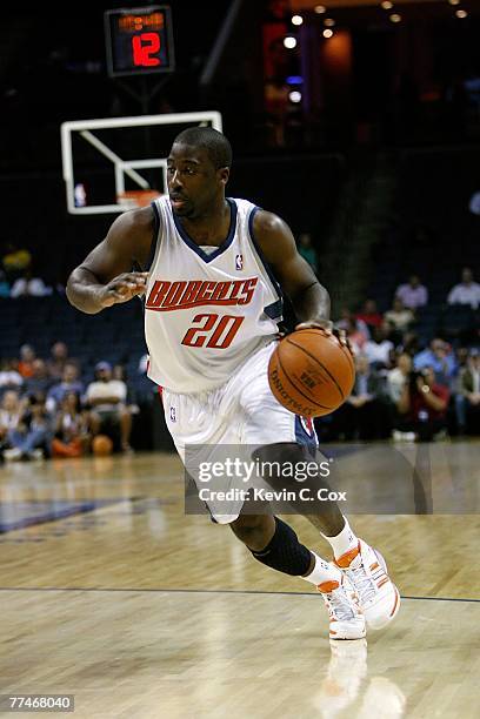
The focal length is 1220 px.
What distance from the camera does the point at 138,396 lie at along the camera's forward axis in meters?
16.2

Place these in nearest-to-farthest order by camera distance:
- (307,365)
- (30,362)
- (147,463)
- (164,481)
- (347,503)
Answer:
(307,365) < (347,503) < (164,481) < (147,463) < (30,362)

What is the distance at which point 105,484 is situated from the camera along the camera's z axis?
37.8 ft

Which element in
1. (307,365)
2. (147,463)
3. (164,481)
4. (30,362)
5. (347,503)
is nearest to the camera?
(307,365)

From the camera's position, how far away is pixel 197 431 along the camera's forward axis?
4566 millimetres

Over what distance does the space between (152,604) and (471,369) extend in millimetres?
9734

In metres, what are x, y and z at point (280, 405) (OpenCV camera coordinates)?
(0.15, 0.17, 4.39)

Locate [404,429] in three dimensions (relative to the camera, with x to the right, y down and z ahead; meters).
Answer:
(1.90, 0.81, 14.12)

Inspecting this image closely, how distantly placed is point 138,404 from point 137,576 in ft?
31.7

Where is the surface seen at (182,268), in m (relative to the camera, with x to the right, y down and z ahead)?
(-0.21, -0.34, 4.50)

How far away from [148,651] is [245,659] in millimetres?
400

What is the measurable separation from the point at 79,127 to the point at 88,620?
9.12m

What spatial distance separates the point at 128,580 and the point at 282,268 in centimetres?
225

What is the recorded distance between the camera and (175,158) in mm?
4398

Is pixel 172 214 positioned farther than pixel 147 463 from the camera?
No

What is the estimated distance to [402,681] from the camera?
3.90 m

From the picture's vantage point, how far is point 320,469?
445cm

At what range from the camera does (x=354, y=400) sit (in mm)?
14859

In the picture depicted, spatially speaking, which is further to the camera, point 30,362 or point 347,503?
point 30,362

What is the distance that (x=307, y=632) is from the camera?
15.6 feet

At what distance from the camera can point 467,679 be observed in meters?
3.91

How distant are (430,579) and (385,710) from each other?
226cm

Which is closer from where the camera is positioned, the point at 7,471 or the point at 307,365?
the point at 307,365
